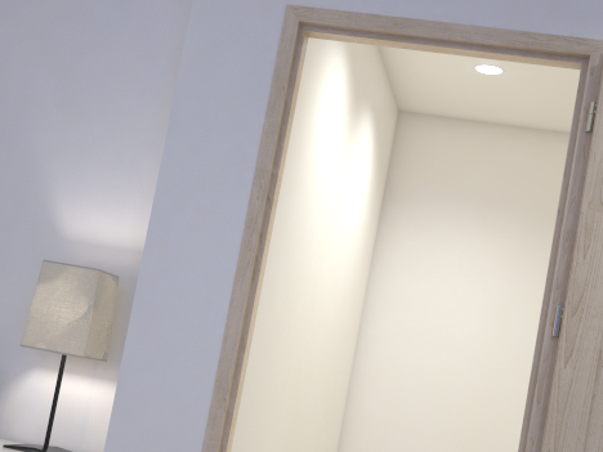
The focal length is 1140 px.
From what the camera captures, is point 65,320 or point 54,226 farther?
point 54,226

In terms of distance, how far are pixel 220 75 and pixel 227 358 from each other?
851 millimetres

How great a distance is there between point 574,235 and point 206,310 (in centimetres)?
107

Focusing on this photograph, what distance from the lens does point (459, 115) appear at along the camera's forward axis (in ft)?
19.9

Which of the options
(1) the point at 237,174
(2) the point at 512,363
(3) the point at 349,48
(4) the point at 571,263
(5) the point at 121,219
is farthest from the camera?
(2) the point at 512,363

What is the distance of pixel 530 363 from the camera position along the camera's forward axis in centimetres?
587

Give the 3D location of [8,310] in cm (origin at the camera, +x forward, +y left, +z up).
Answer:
(375, 97, -28)

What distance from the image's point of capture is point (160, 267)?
3.37m

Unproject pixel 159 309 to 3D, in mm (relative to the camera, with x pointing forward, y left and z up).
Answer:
(3352, 421, -248)

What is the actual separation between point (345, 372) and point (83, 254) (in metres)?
2.34

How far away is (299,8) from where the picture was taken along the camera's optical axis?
343 centimetres

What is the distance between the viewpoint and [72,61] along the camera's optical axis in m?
3.86

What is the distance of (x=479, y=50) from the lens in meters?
3.35

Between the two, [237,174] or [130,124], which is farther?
[130,124]

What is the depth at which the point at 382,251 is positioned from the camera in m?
6.09

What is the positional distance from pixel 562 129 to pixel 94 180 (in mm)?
3023

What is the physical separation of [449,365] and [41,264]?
110 inches

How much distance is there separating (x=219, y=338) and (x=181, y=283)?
200 millimetres

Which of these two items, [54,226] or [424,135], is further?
[424,135]

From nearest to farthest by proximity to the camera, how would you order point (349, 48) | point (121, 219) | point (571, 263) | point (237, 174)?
1. point (571, 263)
2. point (237, 174)
3. point (121, 219)
4. point (349, 48)

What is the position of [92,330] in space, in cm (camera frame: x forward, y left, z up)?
(343, 64, -32)

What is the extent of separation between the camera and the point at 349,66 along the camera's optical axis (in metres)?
4.52

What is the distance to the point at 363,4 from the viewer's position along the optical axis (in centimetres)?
340
